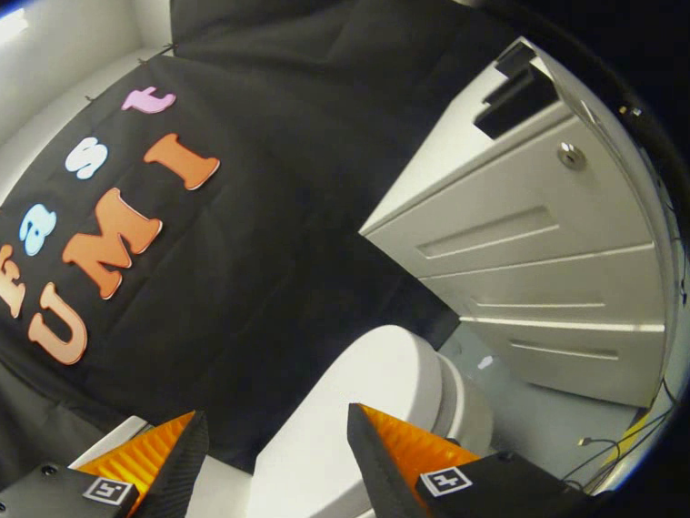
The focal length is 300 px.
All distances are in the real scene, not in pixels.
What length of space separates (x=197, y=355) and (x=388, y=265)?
811 mm

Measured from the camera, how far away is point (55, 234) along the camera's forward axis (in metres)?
0.768

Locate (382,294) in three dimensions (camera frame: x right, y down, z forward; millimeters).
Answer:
(145, 150, 1124)

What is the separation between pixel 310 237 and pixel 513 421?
896mm

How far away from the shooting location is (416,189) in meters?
0.361

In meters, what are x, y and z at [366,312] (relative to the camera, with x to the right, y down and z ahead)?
(0.086, 0.227, 1.107)

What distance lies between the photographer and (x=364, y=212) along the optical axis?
110.8 centimetres

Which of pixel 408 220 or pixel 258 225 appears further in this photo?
pixel 258 225

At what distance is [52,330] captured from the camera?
0.745 metres

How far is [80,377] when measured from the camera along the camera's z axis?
30.39 inches

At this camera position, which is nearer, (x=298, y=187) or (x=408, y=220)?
(x=408, y=220)

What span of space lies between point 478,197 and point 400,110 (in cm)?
112.5

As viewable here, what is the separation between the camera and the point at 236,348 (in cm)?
96.8

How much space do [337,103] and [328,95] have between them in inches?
2.34

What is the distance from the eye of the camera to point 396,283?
1.141m

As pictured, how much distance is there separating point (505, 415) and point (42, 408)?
1659 millimetres

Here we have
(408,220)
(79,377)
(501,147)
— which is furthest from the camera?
(79,377)

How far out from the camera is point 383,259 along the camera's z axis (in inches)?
44.31

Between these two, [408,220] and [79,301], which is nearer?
[408,220]

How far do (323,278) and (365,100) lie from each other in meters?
0.888

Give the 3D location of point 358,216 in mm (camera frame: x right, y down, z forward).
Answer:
(55, -182, 1102)

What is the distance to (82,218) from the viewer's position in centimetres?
81.2

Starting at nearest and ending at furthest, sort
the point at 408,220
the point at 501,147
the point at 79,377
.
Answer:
the point at 501,147
the point at 408,220
the point at 79,377
